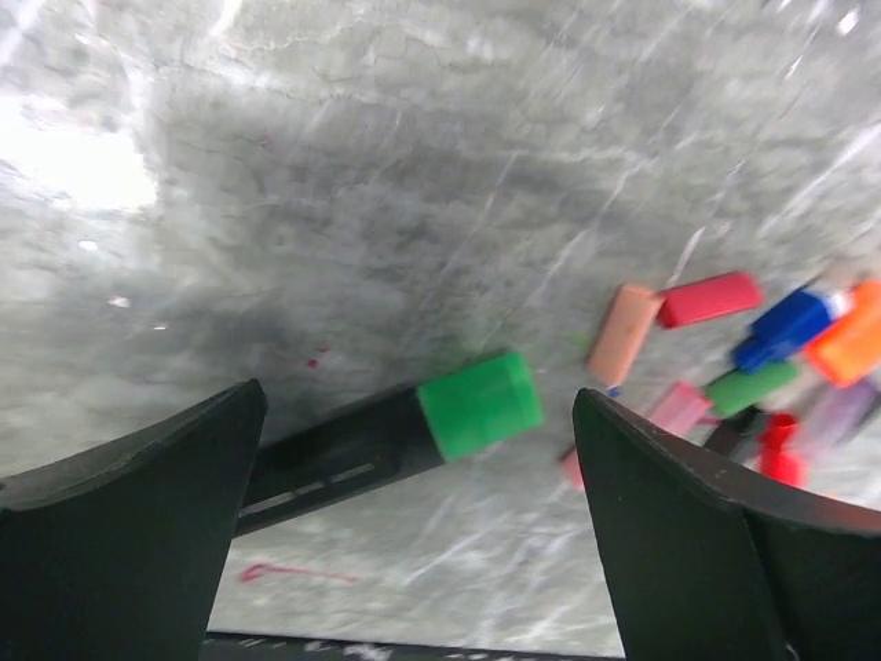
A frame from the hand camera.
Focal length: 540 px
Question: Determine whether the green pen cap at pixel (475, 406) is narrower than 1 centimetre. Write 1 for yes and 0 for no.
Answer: 0

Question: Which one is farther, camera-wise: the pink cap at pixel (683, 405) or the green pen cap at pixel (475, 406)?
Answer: The pink cap

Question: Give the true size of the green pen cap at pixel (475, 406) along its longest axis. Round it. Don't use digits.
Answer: Three centimetres

